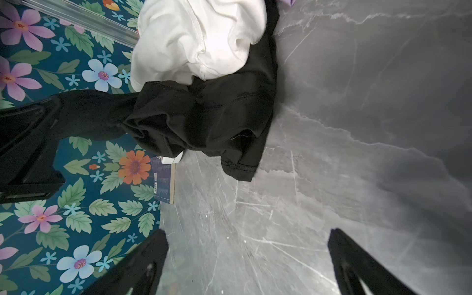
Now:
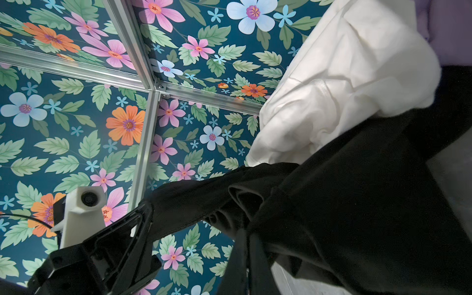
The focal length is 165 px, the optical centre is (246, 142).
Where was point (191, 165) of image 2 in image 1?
hidden
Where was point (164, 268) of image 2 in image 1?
[26, 231]
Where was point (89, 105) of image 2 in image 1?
out of view
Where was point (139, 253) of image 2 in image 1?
moved
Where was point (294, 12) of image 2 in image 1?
out of view
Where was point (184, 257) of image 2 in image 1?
[61, 217]
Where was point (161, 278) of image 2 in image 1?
[20, 244]
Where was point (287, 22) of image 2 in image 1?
out of view
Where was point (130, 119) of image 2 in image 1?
out of view
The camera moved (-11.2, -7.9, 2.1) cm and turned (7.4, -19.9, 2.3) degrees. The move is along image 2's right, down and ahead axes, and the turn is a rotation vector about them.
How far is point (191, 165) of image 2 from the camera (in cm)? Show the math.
In image 1: hidden, so can't triangulate
Depth ≈ 57.0 cm
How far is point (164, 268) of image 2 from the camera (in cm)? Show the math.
In image 1: (26, 231)
Lens distortion: small, but non-square pixels can throw off triangulation
Depth ≈ 50.9 cm
